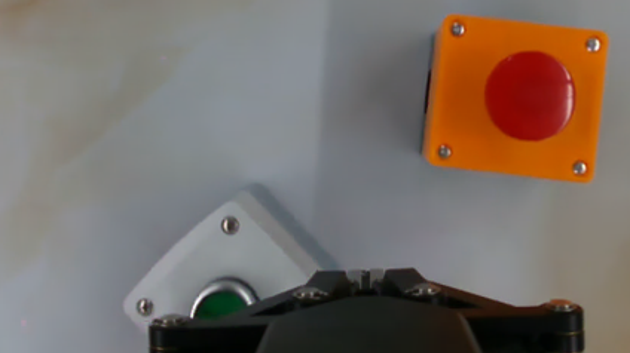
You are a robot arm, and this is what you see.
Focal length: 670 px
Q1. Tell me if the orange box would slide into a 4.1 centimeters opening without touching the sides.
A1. No

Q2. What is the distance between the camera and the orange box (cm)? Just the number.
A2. 31.7

